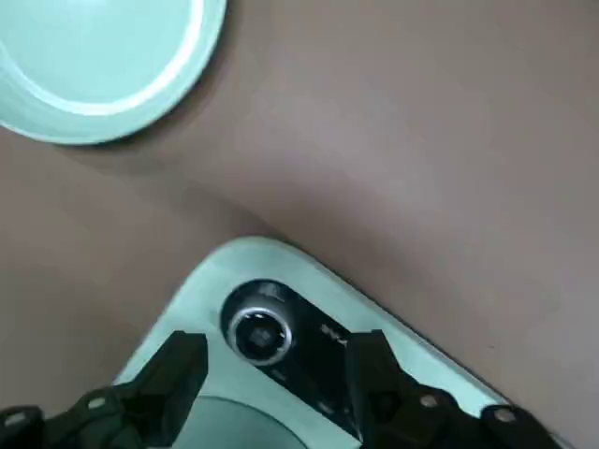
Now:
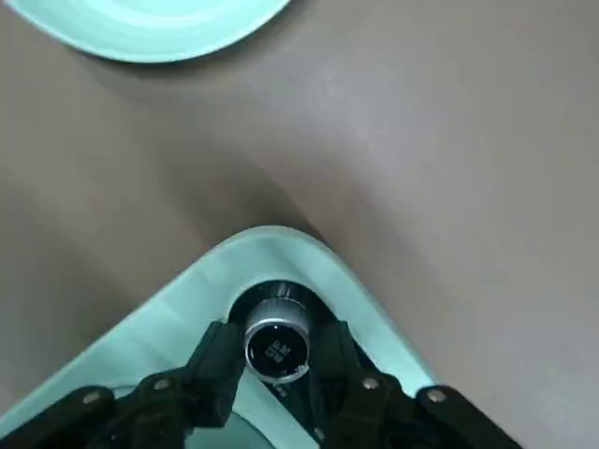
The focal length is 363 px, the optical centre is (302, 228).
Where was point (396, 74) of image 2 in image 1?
[312, 89]
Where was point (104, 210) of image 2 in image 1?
[108, 266]
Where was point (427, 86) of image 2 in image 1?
[340, 91]
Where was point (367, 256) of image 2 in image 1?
[335, 246]
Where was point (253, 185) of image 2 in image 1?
[222, 212]
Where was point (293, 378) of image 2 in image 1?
[277, 359]
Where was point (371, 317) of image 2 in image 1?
[337, 292]
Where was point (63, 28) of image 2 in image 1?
[42, 132]
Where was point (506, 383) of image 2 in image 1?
[496, 326]
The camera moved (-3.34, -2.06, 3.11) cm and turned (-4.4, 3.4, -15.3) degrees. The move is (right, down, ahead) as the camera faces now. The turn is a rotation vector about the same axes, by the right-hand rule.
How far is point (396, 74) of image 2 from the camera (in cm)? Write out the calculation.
In image 1: (312, 89)
Lens distortion: small
Corrected for the turn = (312, 89) rotated by (4.4, -3.4, 15.3) degrees = (332, 62)
Shift in x = 332 - 396 = -64 px
Pixels from centre = 332 - 302 = 30 px
Depth = (focal length · move right - pixels from centre · move ahead) / shift = (363 · (-3.34) - 30 · 3.11) / (-64) = (-1212.42 - 93.3) / (-64) = -1305.72 / (-64) = 20.4 cm
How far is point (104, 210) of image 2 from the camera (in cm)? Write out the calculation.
In image 1: (108, 266)
Lens distortion: small
Corrected for the turn = (108, 266) rotated by (4.4, -3.4, 15.3) degrees = (80, 182)
Shift in y = 182 - 210 = -28 px
Pixels from centre = 182 - 228 = -46 px
Depth = (focal length · move down - pixels from centre · move ahead) / shift = (363 · (-2.06) - (-46) · 3.11) / (-28) = (-747.78 - (-143.06)) / (-28) = -604.72 / (-28) = 21.6 cm
